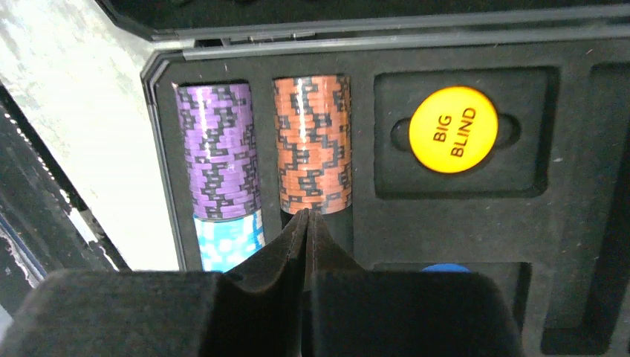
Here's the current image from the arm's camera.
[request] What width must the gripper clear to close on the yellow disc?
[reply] 4.9 centimetres.
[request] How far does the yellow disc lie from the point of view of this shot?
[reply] 18.0 centimetres.
